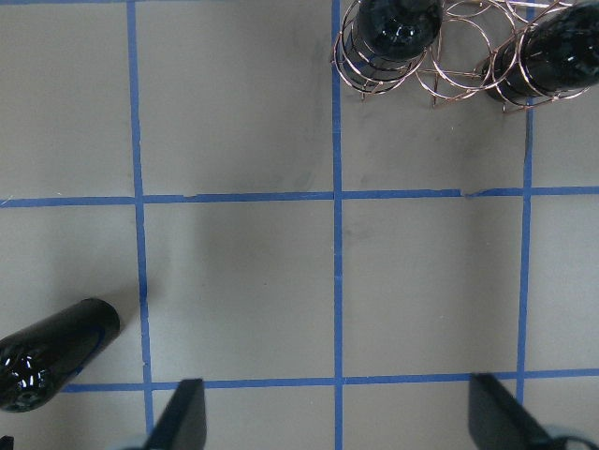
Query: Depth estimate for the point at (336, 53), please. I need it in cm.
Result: 46.4 centimetres
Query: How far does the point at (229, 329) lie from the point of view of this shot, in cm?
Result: 54.9 centimetres
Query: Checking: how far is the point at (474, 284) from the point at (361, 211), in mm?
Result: 172 millimetres
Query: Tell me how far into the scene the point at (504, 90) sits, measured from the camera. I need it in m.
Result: 0.474 metres
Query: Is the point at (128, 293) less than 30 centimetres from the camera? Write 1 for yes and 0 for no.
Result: 0
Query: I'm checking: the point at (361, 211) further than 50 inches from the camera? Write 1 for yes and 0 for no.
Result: 0
